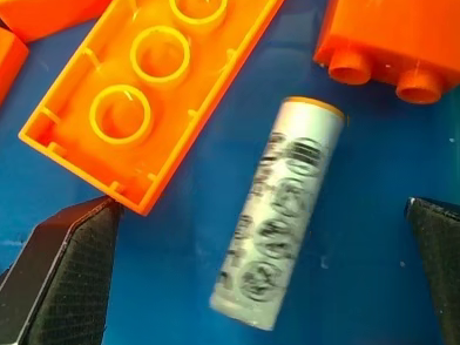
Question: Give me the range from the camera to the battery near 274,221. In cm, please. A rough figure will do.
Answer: It's 9 cm away.

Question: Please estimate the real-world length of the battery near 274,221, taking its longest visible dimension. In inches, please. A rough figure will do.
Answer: Around 2 in long.

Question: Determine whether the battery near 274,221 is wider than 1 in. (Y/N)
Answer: N

